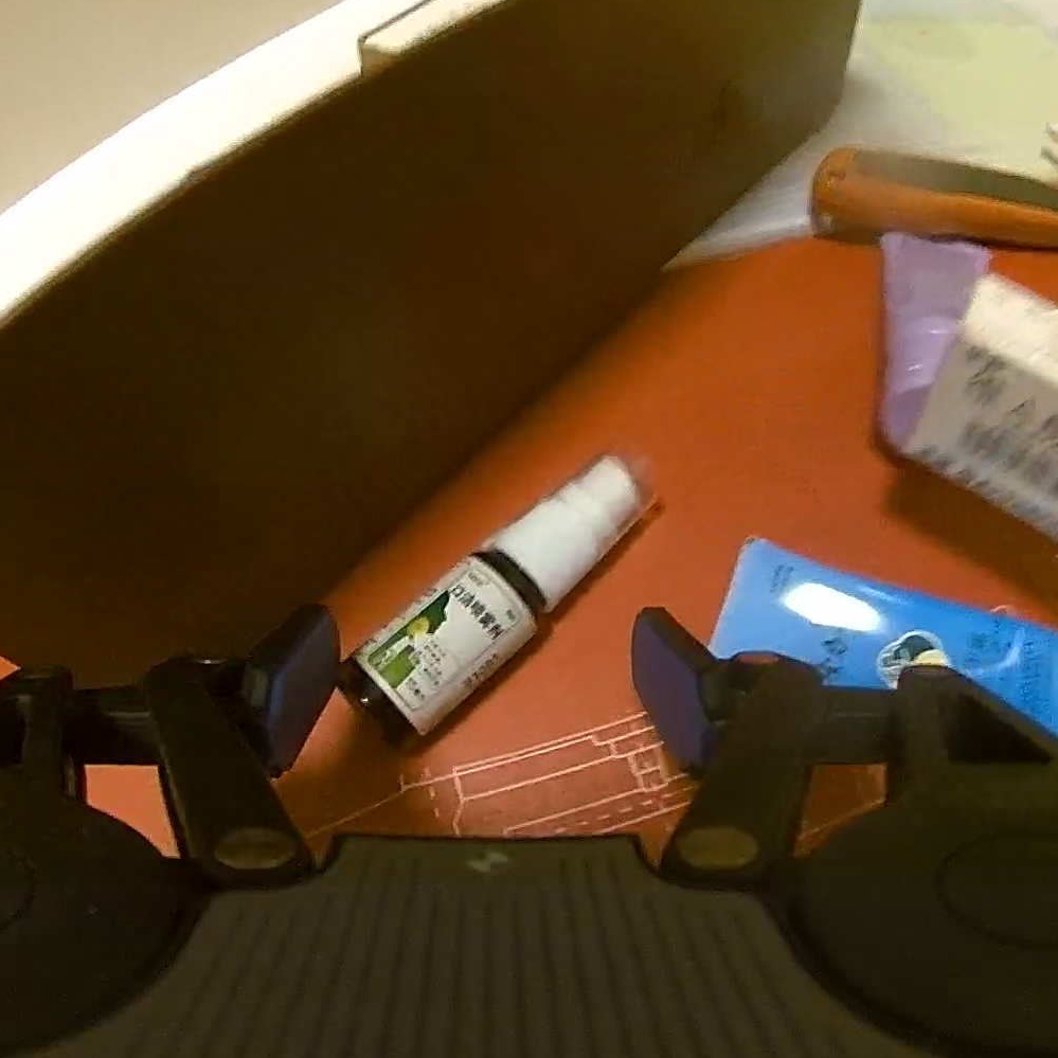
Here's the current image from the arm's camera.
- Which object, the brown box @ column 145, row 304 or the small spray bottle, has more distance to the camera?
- The small spray bottle
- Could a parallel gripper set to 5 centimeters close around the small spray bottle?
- Yes
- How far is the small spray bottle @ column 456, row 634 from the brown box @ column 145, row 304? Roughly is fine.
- 9 centimeters
